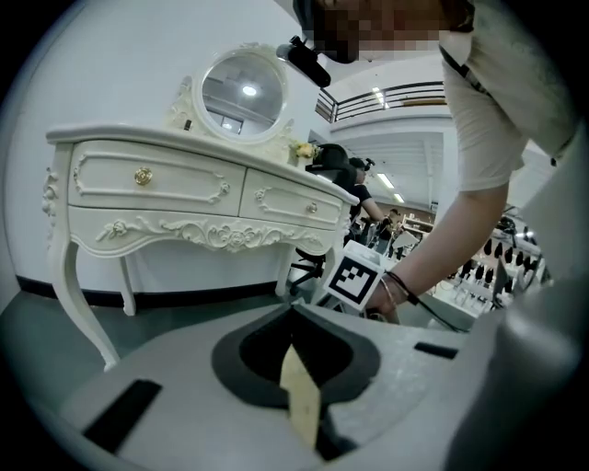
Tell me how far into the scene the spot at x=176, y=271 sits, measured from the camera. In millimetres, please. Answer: 589 mm
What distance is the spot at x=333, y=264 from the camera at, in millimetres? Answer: 613 mm
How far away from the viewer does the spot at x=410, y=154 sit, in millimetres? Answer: 2316 mm
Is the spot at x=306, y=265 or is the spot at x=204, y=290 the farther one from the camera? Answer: the spot at x=306, y=265
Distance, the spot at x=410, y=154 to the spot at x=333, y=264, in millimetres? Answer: 3569 mm
